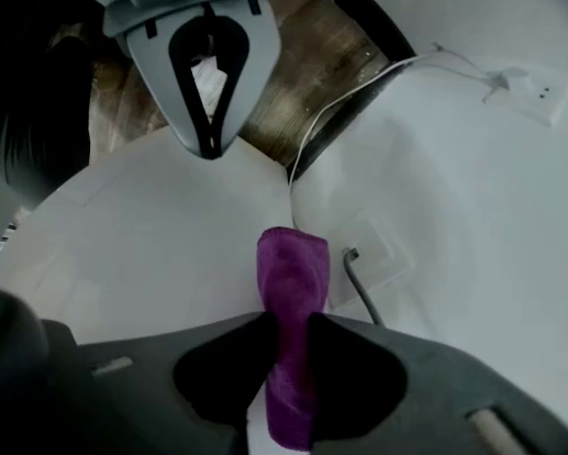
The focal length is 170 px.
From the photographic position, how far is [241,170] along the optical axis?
29.3cm

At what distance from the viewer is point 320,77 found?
31.3cm

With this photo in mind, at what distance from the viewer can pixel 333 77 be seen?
31.1 centimetres

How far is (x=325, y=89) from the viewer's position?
13.07 inches

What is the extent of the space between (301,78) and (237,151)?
9.33 inches

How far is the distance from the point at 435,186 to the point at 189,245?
0.23 metres

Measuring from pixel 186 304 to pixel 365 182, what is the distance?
0.23m

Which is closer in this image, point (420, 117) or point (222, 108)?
point (222, 108)

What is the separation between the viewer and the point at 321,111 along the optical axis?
368mm

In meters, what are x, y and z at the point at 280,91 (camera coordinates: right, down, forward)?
(-0.012, -0.331, 0.339)

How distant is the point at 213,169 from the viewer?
241 millimetres

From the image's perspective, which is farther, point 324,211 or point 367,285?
point 324,211

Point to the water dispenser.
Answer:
[140, 254]

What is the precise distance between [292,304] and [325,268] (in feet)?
0.12

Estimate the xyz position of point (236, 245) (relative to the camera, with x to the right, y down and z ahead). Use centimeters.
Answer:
(-5.2, 2.0, 18.0)

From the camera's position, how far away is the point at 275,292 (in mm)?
100

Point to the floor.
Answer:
(309,56)

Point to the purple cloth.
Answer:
(293, 277)

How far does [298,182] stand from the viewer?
369 millimetres
